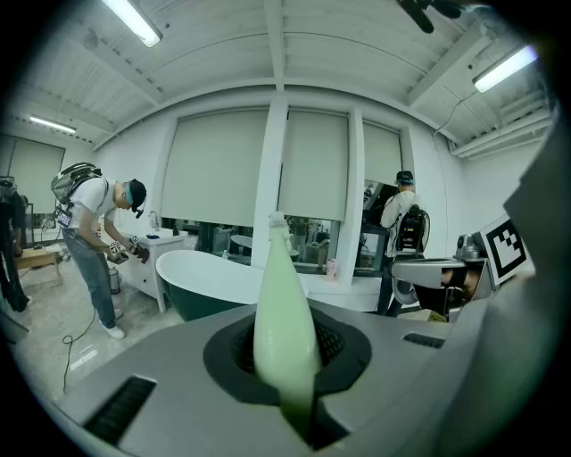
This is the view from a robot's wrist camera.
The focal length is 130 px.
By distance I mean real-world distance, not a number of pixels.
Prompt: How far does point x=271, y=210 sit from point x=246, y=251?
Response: The direct distance between point x=246, y=251 and point x=271, y=210 works out to 0.81 m.

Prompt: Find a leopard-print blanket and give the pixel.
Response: I don't see the leopard-print blanket anywhere in the frame.

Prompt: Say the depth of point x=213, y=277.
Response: Relative to the camera, point x=213, y=277 sits at a depth of 1.27 m.

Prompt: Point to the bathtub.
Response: x=201, y=278

